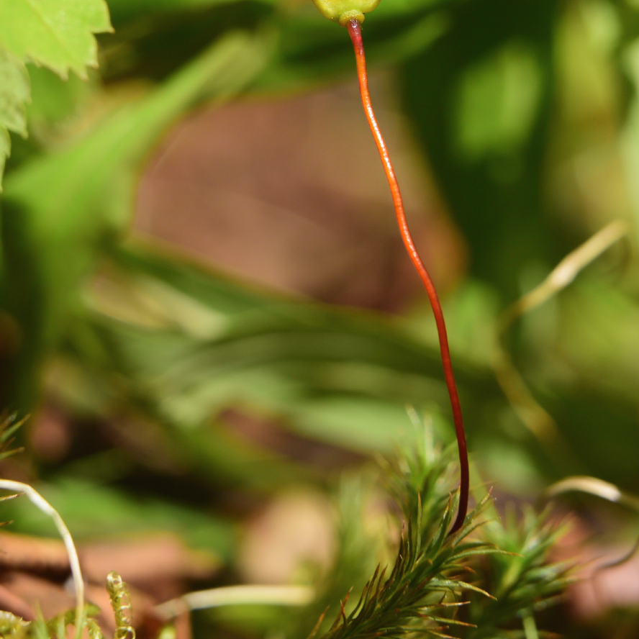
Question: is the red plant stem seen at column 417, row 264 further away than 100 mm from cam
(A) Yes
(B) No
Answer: (B) No

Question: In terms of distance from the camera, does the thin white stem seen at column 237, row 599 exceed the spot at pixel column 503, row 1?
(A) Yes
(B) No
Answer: (B) No

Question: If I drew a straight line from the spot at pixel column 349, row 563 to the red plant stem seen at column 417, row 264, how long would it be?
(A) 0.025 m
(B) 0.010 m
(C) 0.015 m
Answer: (A) 0.025 m

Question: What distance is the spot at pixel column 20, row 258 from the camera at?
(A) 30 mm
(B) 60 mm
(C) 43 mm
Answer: (B) 60 mm

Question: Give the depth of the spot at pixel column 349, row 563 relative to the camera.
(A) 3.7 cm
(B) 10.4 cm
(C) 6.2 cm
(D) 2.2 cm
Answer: (C) 6.2 cm

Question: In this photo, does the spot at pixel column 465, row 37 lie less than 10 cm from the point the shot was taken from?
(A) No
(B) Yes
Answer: (B) Yes

